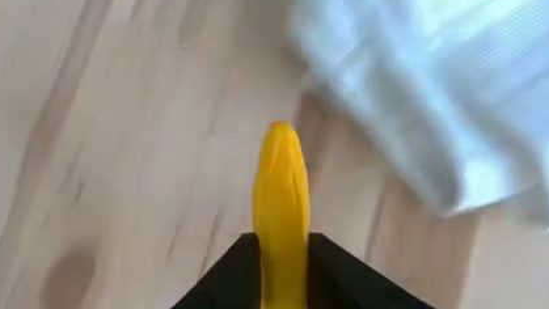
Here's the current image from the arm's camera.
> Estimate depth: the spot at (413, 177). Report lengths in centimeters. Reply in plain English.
The distance between the lens and the spot at (413, 177) is 17.9 centimeters.
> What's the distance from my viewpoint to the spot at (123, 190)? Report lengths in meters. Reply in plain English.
Relative to the camera, the spot at (123, 190) sits at a depth of 0.163 meters.
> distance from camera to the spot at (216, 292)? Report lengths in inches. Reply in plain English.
The depth of the spot at (216, 292) is 2.8 inches.
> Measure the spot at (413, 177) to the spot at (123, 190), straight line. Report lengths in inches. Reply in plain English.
The Euclidean distance from the spot at (413, 177) to the spot at (123, 190) measures 4.6 inches.
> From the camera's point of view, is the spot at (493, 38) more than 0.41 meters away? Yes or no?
No.
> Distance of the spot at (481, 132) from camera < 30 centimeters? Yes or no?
Yes.
